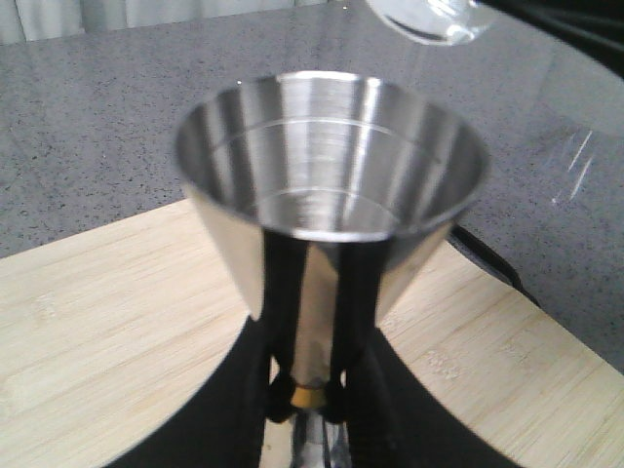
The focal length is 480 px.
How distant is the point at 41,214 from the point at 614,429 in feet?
1.183

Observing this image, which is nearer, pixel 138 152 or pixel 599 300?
pixel 599 300

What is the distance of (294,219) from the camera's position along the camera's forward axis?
0.112m

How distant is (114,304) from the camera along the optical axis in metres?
0.261

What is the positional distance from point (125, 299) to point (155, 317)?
0.82 inches

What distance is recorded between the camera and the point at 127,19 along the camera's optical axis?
565 mm

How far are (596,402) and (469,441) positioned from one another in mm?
237

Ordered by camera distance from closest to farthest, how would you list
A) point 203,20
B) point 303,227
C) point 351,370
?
point 351,370 < point 303,227 < point 203,20

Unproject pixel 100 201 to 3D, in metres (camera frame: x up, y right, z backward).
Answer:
(0.009, -0.150, -0.342)

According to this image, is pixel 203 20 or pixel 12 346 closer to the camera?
pixel 12 346

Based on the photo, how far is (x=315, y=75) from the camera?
0.102 meters

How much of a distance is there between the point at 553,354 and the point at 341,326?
24.2 cm

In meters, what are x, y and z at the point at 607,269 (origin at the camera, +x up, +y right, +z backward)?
(-0.041, 0.218, -0.359)

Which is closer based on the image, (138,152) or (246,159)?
(246,159)

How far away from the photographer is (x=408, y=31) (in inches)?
5.55

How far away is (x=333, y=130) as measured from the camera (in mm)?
107

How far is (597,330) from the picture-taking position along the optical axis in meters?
0.314

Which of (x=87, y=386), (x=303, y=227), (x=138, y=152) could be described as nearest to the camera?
(x=303, y=227)

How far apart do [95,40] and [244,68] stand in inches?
6.48

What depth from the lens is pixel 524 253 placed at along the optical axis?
14.21 inches

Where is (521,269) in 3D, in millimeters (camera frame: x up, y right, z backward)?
(-40, 150, -347)

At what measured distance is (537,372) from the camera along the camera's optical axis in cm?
26.2

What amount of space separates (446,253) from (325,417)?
0.816 feet
